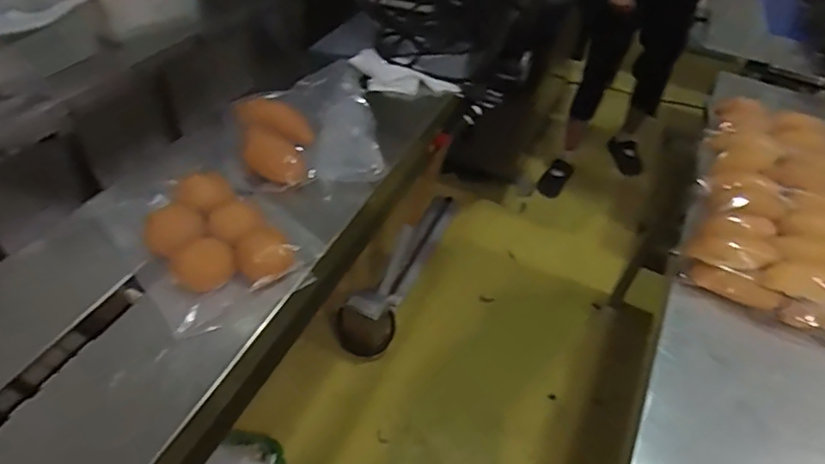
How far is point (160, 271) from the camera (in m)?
0.696
